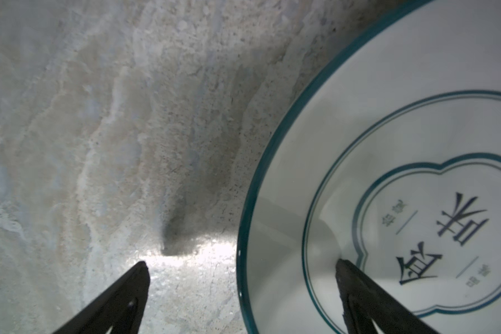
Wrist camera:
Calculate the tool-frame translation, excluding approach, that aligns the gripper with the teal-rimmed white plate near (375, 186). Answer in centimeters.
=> Shift 6.5 cm right and 3.9 cm up.
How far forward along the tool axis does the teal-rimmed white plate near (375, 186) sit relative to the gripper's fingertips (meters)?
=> Estimated 0.013 m.
